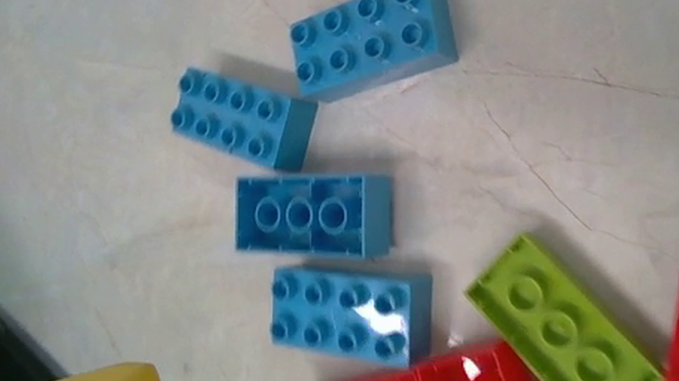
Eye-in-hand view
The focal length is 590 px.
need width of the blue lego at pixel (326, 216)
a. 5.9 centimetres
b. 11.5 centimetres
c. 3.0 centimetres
c
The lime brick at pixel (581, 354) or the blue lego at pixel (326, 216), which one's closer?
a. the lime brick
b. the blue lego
a
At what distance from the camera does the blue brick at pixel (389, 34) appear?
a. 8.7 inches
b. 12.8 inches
a
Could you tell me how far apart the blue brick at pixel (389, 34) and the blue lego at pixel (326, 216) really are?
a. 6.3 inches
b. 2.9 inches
b
